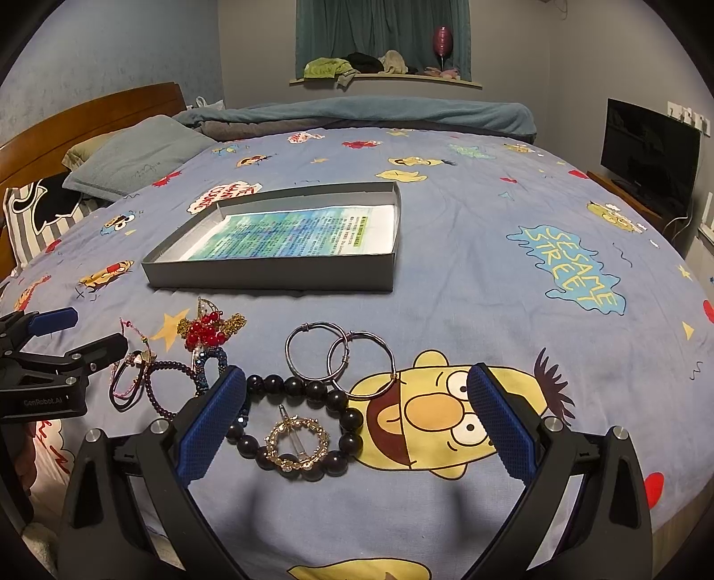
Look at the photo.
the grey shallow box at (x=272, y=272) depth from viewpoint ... 23 cm.
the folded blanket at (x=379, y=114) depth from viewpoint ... 104 cm.
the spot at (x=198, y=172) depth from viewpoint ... 70 cm.
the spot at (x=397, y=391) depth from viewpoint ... 17 cm.
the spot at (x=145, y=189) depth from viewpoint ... 62 cm.
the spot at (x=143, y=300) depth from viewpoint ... 26 cm.
